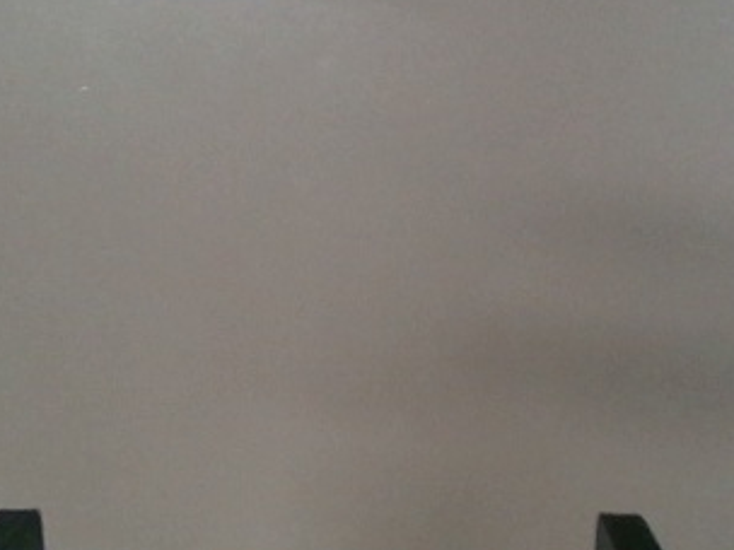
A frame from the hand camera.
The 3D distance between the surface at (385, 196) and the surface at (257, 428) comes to 0.193 metres.
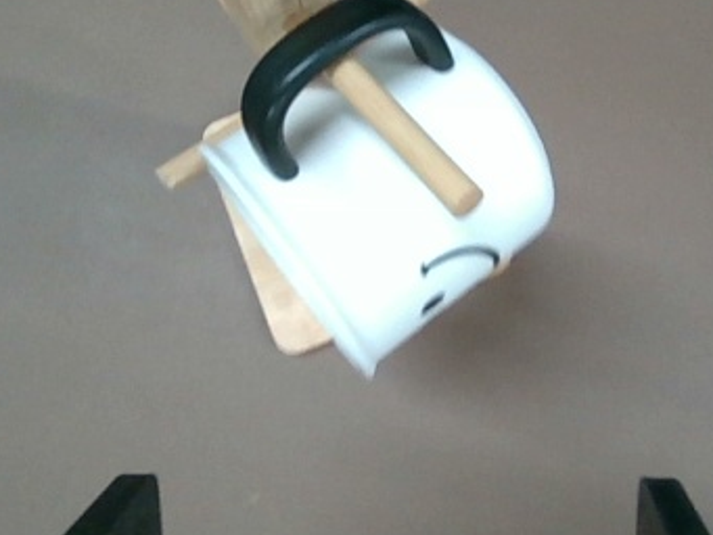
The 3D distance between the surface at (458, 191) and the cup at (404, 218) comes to 0.046 metres.
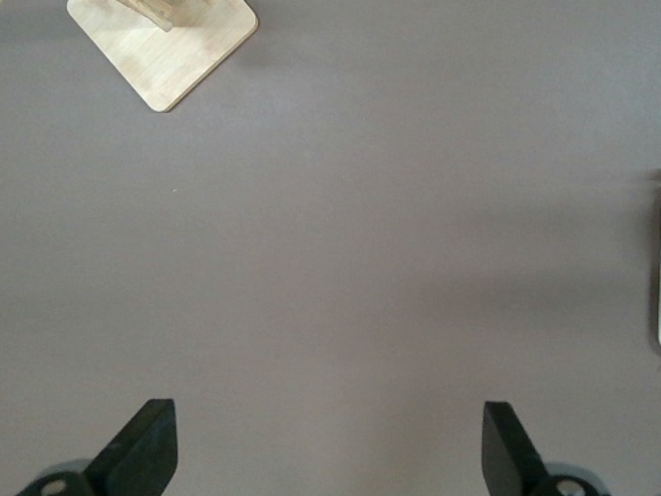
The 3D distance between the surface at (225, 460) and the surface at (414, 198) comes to 0.418 metres.
